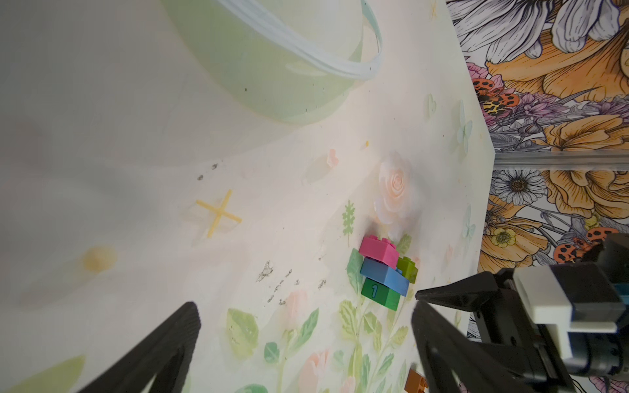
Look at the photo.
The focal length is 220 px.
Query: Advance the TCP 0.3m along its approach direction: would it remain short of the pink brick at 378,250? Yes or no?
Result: No.
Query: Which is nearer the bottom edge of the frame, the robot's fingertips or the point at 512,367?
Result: The point at 512,367.
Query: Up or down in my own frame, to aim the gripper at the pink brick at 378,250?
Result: Down.
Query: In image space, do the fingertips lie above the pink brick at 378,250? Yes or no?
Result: No.
